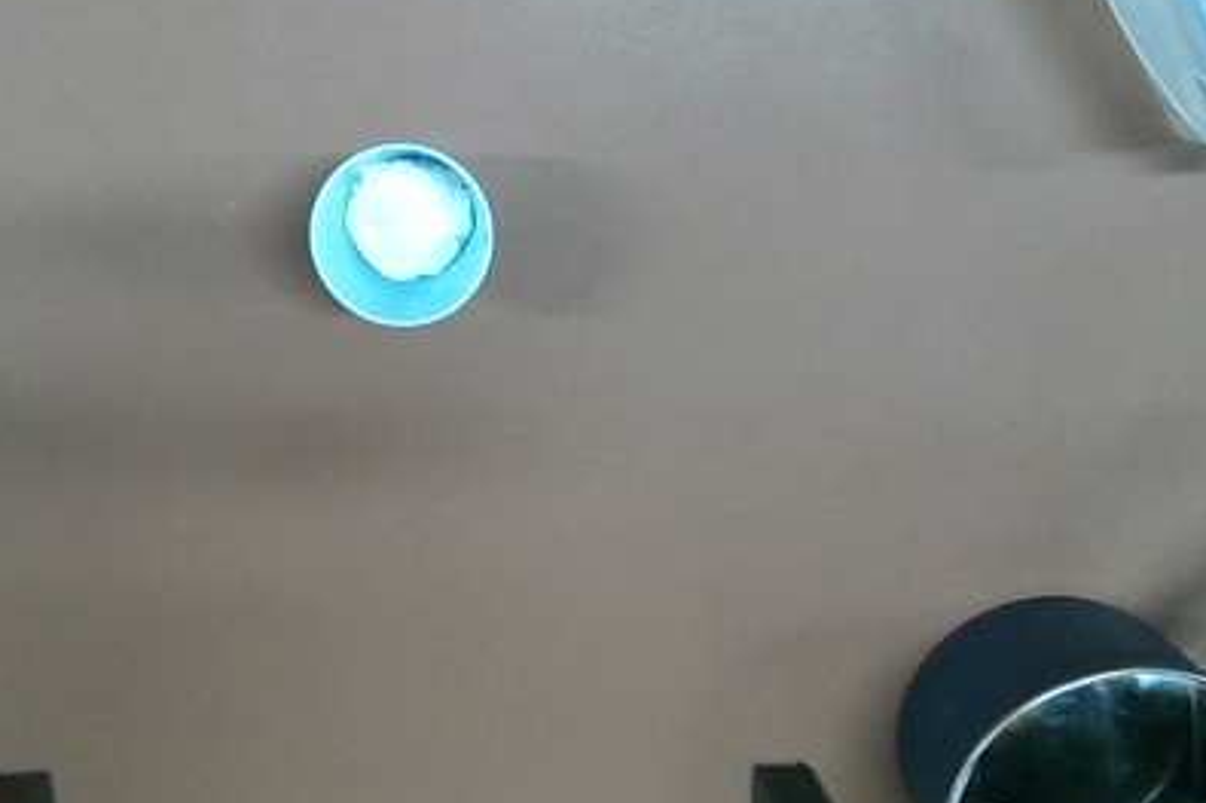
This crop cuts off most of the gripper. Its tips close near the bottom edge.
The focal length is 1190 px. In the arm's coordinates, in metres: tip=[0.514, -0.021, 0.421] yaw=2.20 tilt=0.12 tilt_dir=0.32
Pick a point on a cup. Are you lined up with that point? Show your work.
Cup: pixel (401, 218)
Where the gripper would land: (486, 273)
Offset right in the picture ≈ -0.038 m
Offset up in the picture ≈ 0.030 m
Picture right, in the arm's axes = (cos(yaw), sin(yaw)) = (cos(2.20), sin(2.20)) = (-0.589, 0.808)
Picture up, in the arm's axes = (-sin(yaw), cos(yaw)) = (-0.808, -0.589)
Move = offset right × picture right + offset up × picture up = -0.038 × (-0.589, 0.808) + 0.030 × (-0.808, -0.589) = (-0.002, -0.048) m
Target = tip + move = (0.514, -0.021) + (-0.002, -0.048) = (0.512, -0.069) m
Length of the move = √((-0.002)² + (-0.048)²) = 0.048 m
Lined up (within 0.02 m)? 0.048 ≥ 0.02, so no
